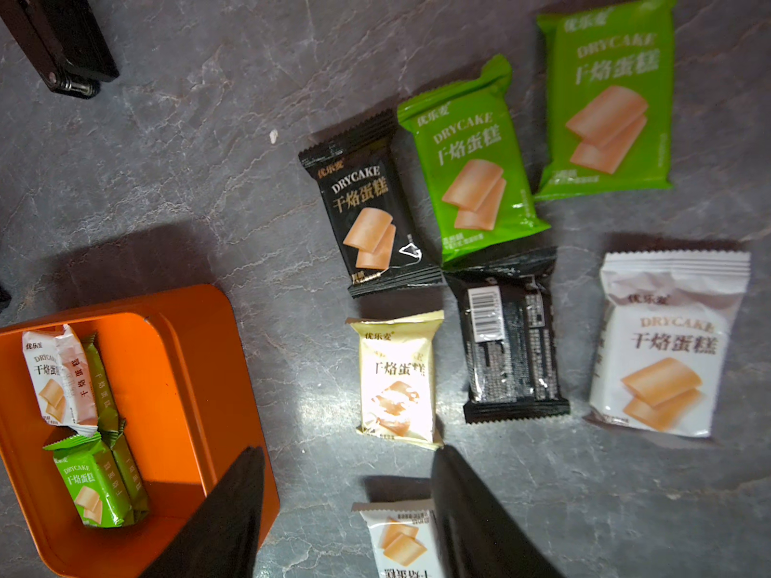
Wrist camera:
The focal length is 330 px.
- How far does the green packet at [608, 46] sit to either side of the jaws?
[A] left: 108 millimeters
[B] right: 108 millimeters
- B
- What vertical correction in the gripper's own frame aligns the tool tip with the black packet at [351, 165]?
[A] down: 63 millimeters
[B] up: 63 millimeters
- B
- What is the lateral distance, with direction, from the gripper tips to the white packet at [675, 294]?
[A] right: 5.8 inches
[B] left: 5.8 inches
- A
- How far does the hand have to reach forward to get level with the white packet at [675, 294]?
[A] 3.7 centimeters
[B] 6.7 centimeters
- B
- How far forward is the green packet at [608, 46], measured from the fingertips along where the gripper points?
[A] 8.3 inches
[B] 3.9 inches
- B
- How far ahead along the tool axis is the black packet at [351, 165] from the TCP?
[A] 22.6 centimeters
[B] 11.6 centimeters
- B
